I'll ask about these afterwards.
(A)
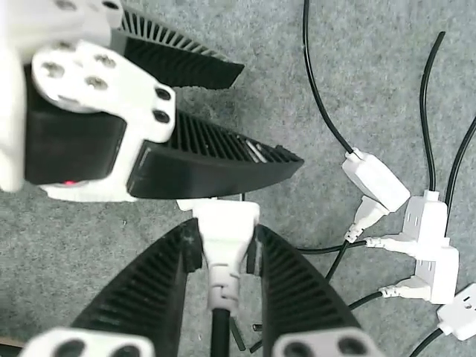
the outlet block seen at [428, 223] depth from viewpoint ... 0.270 m
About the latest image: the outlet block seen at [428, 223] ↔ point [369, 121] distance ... 0.094 m
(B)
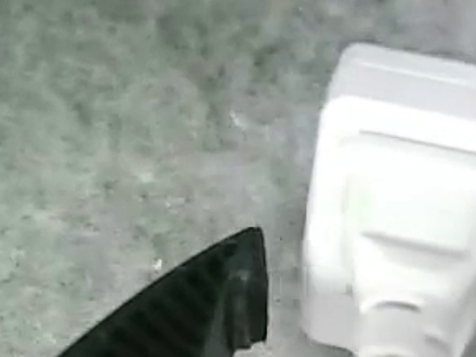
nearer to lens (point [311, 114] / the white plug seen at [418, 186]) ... The white plug seen at [418, 186]
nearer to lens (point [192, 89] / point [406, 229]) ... Point [406, 229]
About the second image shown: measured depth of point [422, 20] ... 0.108 m
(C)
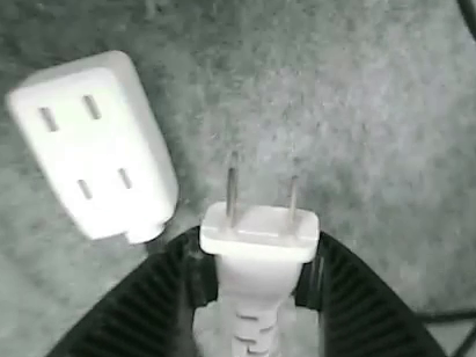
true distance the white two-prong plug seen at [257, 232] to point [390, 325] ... 0.036 m
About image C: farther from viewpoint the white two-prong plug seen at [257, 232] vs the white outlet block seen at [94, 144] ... The white outlet block
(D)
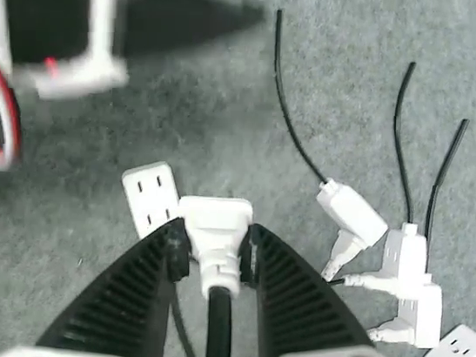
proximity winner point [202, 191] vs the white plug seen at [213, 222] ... The white plug seen at [213, 222]
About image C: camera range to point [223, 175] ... 0.170 m
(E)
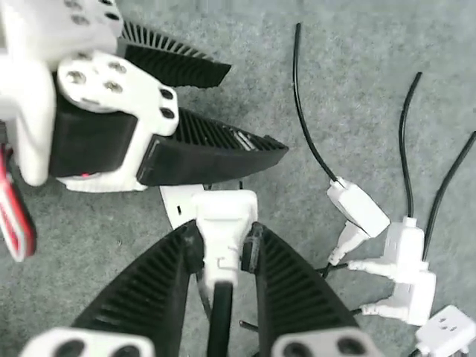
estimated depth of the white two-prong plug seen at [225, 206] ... 0.128 m
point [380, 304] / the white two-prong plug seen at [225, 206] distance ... 0.247 m
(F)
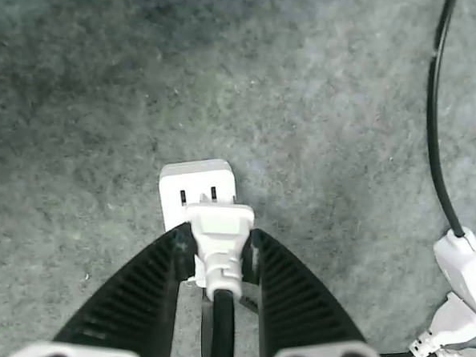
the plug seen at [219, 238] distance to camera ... 0.125 m
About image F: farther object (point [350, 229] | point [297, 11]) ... Point [350, 229]
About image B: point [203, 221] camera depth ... 0.139 m
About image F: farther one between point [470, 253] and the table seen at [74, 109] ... Point [470, 253]
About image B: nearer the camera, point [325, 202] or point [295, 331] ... Point [325, 202]
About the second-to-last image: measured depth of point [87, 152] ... 0.109 m
